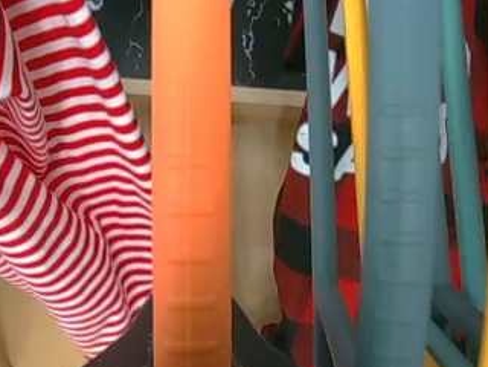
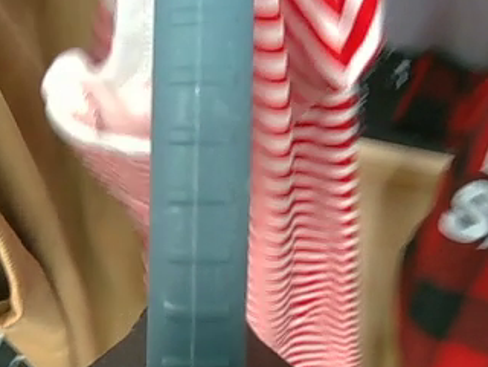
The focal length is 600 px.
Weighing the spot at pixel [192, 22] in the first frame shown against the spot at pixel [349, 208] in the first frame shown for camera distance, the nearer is the spot at pixel [192, 22] in the first frame shown.
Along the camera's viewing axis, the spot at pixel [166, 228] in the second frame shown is 2.9 inches out.
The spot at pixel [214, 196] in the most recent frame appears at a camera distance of 2.9 inches.
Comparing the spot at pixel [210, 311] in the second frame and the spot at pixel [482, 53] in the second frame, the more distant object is the spot at pixel [482, 53] in the second frame.
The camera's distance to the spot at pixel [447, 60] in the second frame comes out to 25.9 inches.
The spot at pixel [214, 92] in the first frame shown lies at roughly 3.3 inches from the camera.
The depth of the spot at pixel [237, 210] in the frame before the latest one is 22.5 inches.
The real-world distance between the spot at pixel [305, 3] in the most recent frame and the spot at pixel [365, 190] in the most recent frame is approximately 18.0 inches.
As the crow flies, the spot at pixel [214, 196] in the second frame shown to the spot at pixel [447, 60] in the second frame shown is 25.0 inches.
